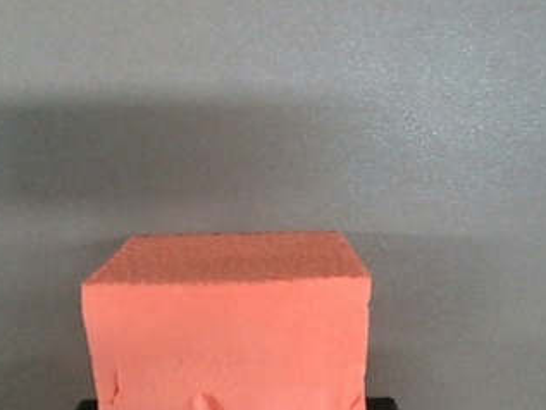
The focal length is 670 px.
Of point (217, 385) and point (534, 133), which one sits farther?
point (534, 133)

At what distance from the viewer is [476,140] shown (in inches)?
7.19

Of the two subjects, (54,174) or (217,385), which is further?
(54,174)

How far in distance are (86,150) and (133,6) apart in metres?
0.041

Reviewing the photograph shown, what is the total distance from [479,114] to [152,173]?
91 mm

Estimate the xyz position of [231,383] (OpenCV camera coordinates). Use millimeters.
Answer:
(-9, 37, 139)

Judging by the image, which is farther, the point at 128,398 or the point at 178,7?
the point at 178,7

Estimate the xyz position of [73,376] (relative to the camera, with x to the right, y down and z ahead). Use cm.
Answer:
(-5.6, 4.8, 18.9)

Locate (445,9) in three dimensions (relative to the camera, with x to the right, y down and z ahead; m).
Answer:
(0.047, -0.053, 0.179)

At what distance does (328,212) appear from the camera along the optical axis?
0.604ft

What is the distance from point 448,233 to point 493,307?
2.5 centimetres

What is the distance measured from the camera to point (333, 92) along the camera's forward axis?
0.593 feet

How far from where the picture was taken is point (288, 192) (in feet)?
0.601

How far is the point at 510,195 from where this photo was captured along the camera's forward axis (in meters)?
0.184

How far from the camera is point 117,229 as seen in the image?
0.603ft

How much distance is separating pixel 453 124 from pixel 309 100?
0.132 ft

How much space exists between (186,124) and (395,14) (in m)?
0.064

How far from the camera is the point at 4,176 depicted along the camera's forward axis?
18.1 cm

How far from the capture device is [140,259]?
0.159m

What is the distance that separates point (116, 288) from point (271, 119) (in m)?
0.068

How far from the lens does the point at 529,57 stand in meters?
0.181
